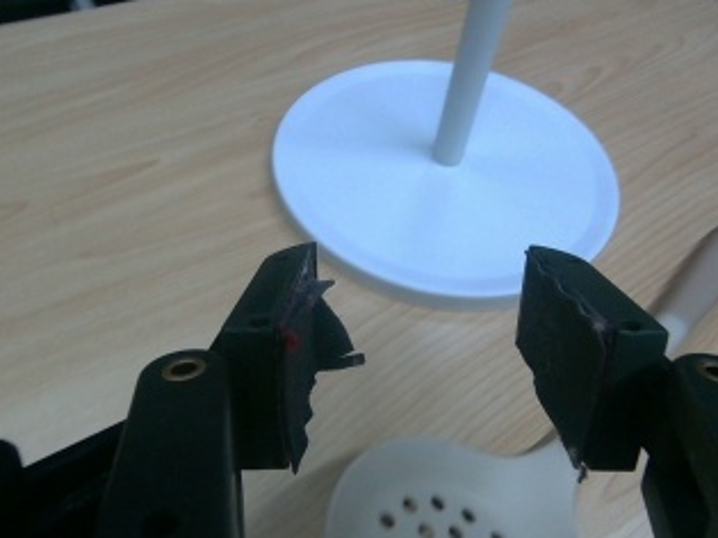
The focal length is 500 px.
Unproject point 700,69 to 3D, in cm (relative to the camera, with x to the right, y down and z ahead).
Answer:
(29.1, -17.0, 40.8)

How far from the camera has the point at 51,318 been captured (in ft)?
0.77

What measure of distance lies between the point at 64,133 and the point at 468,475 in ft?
0.99

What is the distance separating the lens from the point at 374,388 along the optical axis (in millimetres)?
222

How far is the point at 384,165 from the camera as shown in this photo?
296 mm

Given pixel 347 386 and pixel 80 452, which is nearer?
pixel 80 452

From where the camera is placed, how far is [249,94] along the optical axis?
34.5 centimetres

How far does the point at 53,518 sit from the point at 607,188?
31.0cm

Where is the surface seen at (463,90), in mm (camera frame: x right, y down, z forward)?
(56, -95, 261)

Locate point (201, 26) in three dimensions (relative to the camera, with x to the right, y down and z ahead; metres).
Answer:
(-0.124, -0.192, 0.394)

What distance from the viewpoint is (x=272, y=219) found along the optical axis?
278 mm

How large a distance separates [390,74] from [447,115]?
9.8 cm

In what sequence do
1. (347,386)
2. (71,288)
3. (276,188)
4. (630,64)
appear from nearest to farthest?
(347,386)
(71,288)
(276,188)
(630,64)

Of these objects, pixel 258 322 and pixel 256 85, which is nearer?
pixel 258 322

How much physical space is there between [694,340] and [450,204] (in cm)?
14.5

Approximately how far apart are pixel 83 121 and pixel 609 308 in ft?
1.10

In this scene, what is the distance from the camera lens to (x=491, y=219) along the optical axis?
0.900 feet

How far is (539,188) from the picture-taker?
293mm

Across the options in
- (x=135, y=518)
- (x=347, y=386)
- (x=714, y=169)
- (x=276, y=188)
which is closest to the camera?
(x=135, y=518)

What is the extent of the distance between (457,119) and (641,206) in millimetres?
133

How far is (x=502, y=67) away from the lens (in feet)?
1.28

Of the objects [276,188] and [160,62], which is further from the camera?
[160,62]

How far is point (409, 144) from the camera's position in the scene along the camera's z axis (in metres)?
0.31
